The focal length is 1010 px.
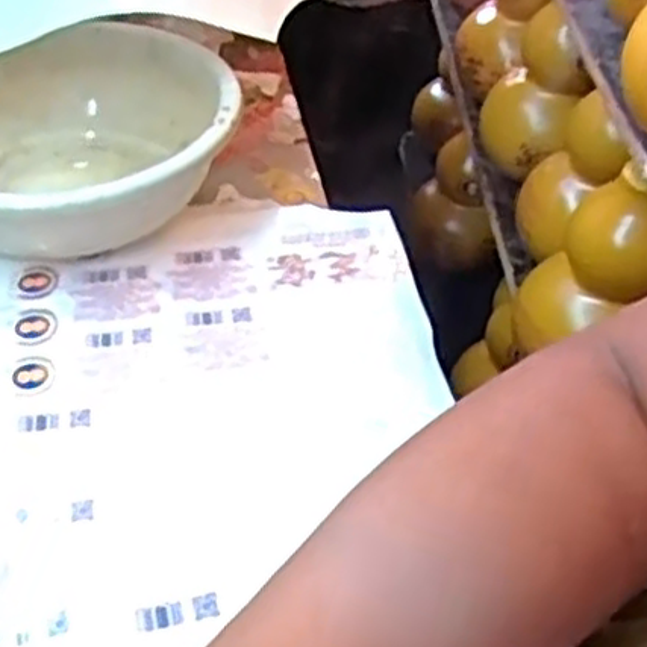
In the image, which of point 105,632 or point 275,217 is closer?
point 105,632

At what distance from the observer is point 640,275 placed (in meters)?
0.57

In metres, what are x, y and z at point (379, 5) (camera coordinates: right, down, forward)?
(0.081, -0.462, 1.476)

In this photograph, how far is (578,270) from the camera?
1.923ft

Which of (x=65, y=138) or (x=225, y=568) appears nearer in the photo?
(x=225, y=568)

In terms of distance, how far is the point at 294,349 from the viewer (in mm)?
497

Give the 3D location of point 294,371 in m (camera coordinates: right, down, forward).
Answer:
(-0.014, 0.024, 0.489)

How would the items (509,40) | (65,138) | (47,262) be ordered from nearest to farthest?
1. (47,262)
2. (65,138)
3. (509,40)

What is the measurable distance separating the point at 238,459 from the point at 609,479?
207mm

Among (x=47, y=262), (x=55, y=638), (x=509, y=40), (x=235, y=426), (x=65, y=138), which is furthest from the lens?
(x=509, y=40)

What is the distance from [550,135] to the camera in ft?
2.46

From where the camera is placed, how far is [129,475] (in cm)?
43.7

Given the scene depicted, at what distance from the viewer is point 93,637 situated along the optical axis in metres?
0.39

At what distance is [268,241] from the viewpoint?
0.56 m

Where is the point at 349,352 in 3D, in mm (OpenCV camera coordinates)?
(13, 14, 505)

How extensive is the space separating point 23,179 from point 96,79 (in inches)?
3.27

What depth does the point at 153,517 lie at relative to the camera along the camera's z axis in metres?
0.42

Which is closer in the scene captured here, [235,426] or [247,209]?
[235,426]

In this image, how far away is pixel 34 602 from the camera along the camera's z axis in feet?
1.30

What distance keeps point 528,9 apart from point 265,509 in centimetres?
55.2

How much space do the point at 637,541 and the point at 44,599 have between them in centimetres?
23.3

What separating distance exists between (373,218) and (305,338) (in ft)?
0.33

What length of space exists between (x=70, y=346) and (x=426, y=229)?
1.812ft
